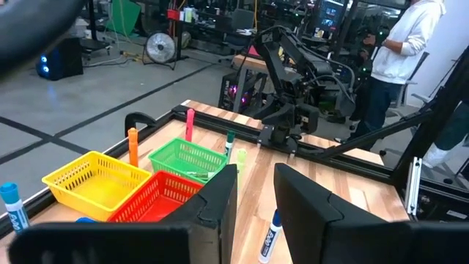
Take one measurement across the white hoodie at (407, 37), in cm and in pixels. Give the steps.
True span ≈ 25.9 cm
Edge pixels: (392, 29), (424, 47)
Span in the image = sqrt((424 - 392)^2 + (47 - 29)^2) = 37 px
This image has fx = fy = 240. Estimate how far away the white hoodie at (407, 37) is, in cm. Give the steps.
Depth = focal length * true span / span in the image = 240 * 25.9 / 37 = 168.0 cm
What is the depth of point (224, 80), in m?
2.605
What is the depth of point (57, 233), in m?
0.035
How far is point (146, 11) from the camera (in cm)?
456.7
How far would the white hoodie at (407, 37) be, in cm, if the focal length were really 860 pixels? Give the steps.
Depth = focal length * true span / span in the image = 860 * 25.9 / 37 = 602.0 cm
